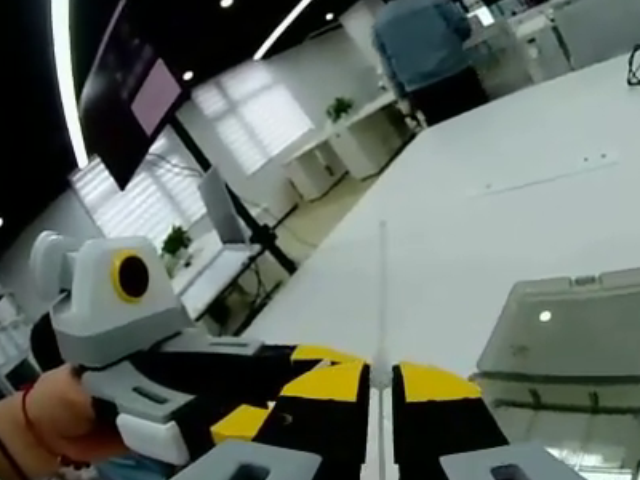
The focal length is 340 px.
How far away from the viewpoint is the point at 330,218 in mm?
3792

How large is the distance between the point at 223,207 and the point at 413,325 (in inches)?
26.72

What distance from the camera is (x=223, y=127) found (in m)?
5.042

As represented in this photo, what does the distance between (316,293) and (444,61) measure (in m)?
1.425

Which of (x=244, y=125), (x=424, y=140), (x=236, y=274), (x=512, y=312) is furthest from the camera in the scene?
(x=244, y=125)

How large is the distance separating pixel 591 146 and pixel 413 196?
424mm

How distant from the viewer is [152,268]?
0.177 m

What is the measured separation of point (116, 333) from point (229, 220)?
2.661 ft

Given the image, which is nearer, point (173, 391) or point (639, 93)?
point (173, 391)

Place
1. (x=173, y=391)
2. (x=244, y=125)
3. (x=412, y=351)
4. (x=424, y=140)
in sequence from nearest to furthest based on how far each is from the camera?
(x=173, y=391)
(x=412, y=351)
(x=424, y=140)
(x=244, y=125)

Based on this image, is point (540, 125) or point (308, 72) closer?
point (540, 125)

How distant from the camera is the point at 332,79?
588.2cm

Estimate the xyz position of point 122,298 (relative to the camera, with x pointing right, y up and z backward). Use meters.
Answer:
(-0.105, -0.032, -0.155)

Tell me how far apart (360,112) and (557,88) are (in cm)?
342.6

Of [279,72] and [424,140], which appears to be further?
[279,72]

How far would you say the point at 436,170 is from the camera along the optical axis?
808 millimetres

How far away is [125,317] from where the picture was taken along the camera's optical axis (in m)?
0.154

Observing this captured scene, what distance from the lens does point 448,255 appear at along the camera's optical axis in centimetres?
49.2

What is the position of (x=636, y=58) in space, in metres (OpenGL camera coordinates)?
(0.813, 0.475, -0.496)

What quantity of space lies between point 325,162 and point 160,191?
2.520 meters

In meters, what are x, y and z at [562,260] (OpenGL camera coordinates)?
(0.276, -0.029, -0.318)

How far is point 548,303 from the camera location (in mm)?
268

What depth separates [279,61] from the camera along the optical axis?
5497mm
